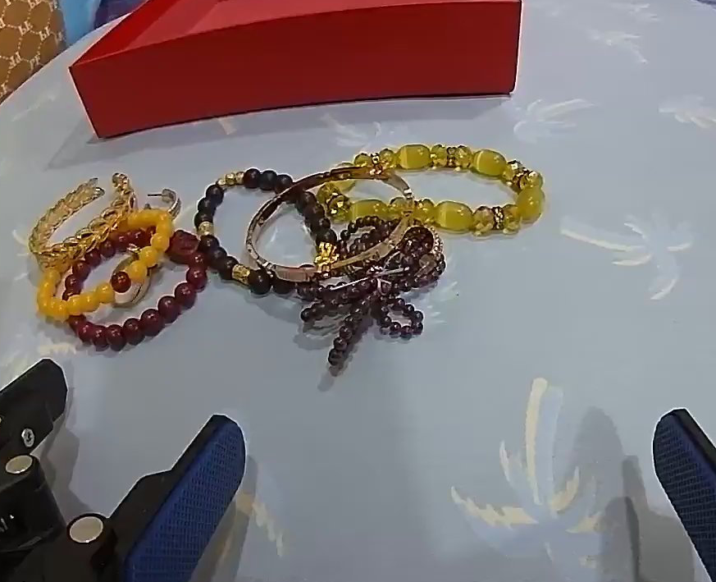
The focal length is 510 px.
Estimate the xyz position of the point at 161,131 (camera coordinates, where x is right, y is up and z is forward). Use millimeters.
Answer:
(-110, 85, 256)

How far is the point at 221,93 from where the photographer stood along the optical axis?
0.24m

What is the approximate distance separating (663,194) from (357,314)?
13.2 cm

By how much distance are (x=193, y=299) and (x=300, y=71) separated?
5.02 inches

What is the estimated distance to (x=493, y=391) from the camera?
0.14 metres

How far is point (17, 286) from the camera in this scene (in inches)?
7.68

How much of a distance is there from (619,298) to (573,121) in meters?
0.11

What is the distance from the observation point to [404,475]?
0.407 feet

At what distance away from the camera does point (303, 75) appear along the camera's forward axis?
0.23 m

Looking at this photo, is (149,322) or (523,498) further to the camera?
(149,322)

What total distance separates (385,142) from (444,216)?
59 millimetres

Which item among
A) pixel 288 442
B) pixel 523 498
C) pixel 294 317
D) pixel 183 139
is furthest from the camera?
pixel 183 139

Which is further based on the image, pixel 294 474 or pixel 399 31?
pixel 399 31

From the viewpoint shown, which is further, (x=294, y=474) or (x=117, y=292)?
(x=117, y=292)

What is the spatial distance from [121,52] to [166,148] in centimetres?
5.9

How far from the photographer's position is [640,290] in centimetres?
14.8

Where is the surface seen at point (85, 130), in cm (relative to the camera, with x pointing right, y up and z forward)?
(-17.8, 9.8, 28.0)

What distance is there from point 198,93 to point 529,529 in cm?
24.5

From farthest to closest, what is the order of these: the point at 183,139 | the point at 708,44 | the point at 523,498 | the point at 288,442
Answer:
the point at 708,44 > the point at 183,139 > the point at 288,442 > the point at 523,498

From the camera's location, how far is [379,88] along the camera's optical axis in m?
0.24

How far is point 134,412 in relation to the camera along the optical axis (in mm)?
148

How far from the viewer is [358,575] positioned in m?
0.11

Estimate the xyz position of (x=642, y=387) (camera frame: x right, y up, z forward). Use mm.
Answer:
(80, -28, 126)
